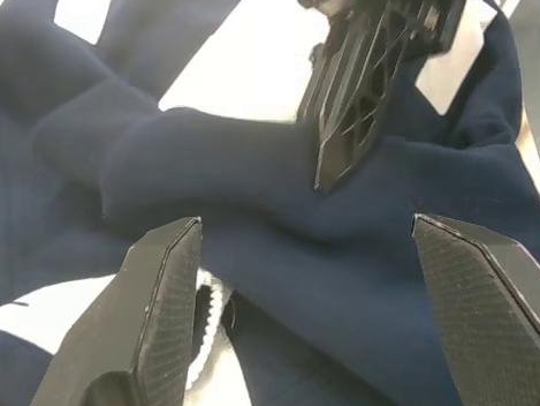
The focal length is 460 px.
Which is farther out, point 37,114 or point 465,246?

Point 37,114.

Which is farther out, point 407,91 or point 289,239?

Point 407,91.

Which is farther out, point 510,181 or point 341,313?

Point 510,181.

